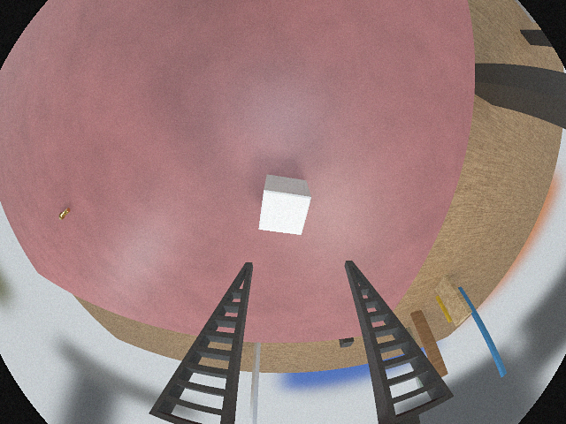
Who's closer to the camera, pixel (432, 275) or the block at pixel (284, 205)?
the block at pixel (284, 205)
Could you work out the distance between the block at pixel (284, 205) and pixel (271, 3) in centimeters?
17.2 cm
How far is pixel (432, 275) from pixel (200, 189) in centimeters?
227.3 cm
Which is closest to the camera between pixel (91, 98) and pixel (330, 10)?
pixel (330, 10)
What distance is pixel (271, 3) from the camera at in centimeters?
9.4 cm
